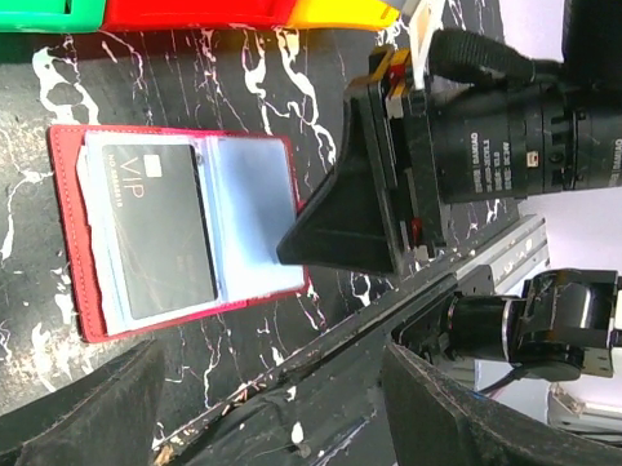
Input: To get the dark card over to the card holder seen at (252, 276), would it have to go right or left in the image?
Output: right
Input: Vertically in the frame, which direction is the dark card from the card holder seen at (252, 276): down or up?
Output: up
